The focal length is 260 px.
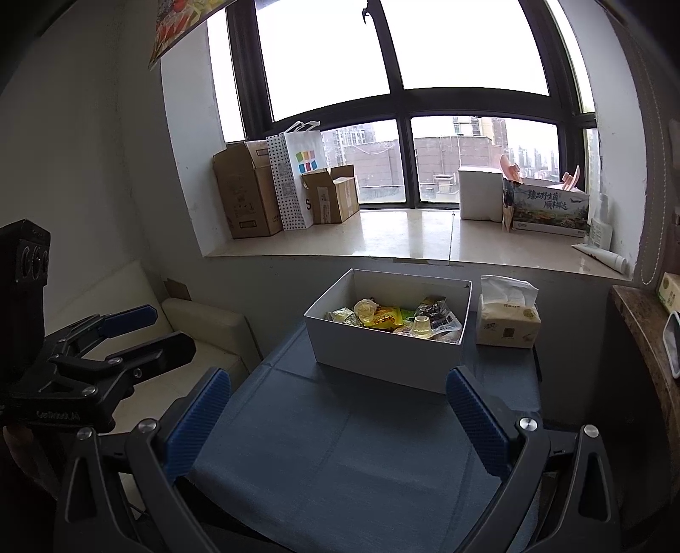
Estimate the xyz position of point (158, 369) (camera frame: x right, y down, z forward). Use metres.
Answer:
(-0.092, 0.039, 0.110)

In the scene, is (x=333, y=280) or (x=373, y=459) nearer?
(x=373, y=459)

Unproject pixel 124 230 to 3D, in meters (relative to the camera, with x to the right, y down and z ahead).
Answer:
(-1.089, -0.329, 0.998)

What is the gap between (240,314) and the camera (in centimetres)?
104.1

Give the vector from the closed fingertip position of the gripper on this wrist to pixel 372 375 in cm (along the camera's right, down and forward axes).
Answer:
(7.0, 11.7, 34.9)

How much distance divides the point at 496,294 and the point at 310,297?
0.544 m

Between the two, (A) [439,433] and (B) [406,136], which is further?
(B) [406,136]

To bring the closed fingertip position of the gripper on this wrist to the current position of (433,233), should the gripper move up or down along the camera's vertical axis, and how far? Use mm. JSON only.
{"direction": "up", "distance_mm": 224}

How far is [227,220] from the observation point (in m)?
1.064

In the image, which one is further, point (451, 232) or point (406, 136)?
point (406, 136)

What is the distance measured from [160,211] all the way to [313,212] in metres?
0.718

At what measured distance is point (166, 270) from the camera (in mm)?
1185

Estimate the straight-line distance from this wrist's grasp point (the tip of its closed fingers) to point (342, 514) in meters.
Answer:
0.293

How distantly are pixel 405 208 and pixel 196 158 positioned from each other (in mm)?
923

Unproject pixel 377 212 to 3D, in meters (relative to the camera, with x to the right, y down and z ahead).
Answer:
(0.179, -0.346, 1.065)

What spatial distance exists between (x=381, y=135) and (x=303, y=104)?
430 mm

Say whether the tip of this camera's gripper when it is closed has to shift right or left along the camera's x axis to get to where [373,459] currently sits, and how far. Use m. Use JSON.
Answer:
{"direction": "right", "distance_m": 0.057}

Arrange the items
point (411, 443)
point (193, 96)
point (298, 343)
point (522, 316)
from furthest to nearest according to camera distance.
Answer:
point (193, 96) → point (298, 343) → point (522, 316) → point (411, 443)

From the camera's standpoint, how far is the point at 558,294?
46.3cm

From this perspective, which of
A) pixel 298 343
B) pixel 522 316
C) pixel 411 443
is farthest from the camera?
pixel 298 343

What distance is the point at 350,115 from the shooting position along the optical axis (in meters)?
0.960

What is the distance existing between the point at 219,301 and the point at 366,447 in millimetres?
939

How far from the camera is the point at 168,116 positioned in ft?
2.223

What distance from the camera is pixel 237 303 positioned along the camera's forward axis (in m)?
1.019

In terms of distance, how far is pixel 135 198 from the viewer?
1012 mm

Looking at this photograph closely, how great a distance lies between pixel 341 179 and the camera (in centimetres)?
103.2

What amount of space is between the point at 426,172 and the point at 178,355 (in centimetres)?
114.0
